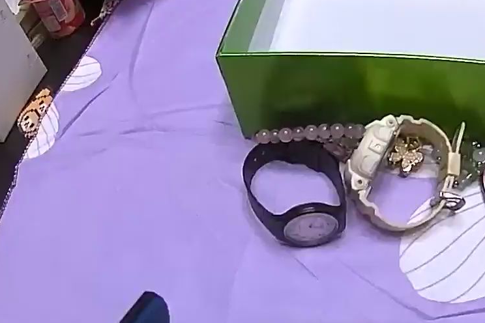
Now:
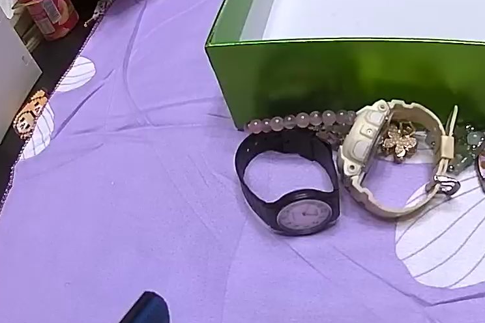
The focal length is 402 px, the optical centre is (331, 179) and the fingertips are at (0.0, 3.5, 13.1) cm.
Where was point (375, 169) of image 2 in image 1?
[380, 182]
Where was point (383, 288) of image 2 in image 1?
[386, 301]
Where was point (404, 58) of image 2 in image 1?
[411, 74]
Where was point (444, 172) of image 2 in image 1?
[450, 188]
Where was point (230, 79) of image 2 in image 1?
[239, 88]
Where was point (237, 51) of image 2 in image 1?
[247, 61]
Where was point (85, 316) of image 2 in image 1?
[88, 319]
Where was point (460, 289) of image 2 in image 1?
[461, 304]
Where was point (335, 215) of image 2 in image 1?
[341, 228]
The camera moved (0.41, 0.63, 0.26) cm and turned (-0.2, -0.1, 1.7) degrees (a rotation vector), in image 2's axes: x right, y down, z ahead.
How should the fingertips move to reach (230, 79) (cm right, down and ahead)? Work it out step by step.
Match in image 1: (239, 88)
Lens distortion: too large to triangulate
Depth: about 22.2 cm
Right of the camera: about -5.8 cm
Down from the camera: about -5.8 cm
From the fingertips = (right, down, depth) - fingertips = (-5.8, -5.8, 22.2) - (0.0, 3.5, 13.1) = (-5.8, -9.3, 9.1) cm
Would closing now pinch that exact spot? no
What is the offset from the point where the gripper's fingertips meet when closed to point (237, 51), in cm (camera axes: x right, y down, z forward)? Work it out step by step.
Match in image 1: (247, 61)
Lens distortion: too large to triangulate
Depth: about 20.4 cm
Right of the camera: about -5.0 cm
Down from the camera: about -6.9 cm
From the fingertips = (right, down, depth) - fingertips = (-5.0, -6.9, 20.4) - (0.0, 3.5, 13.1) = (-5.0, -10.4, 7.3) cm
Would closing now pinch that exact spot? no
